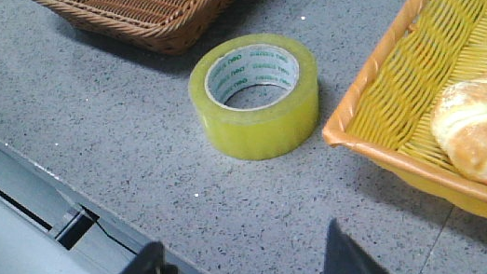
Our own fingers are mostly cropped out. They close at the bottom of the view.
Along the tool axis, the croissant at (x=481, y=115) sits beyond the tool tip by 7.9 inches.
Measured against the claw, the tape at (x=264, y=131) lies right.
The left-right offset of the yellow basket at (x=467, y=22) with respect to the end effector is 8.1 inches to the right.
Depth-wise, along the approach, the yellow basket at (x=467, y=22) lies in front of the fingers by 13.5 inches.
The side-to-side move that centers the gripper on the croissant at (x=481, y=115) is 6.2 inches to the right.
From the wrist cam's viewpoint, getting the tool on the yellow basket at (x=467, y=22) means going up.
